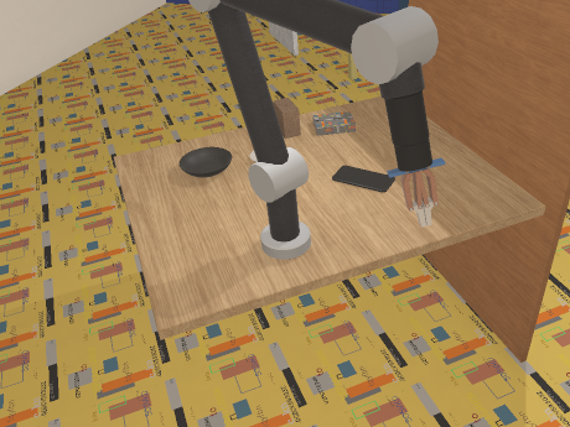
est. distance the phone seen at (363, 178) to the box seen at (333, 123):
0.3m
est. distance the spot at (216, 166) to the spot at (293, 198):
0.5m
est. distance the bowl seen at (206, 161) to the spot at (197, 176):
0.1m
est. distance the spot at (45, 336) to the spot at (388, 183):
1.3m
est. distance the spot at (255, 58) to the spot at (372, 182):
0.5m
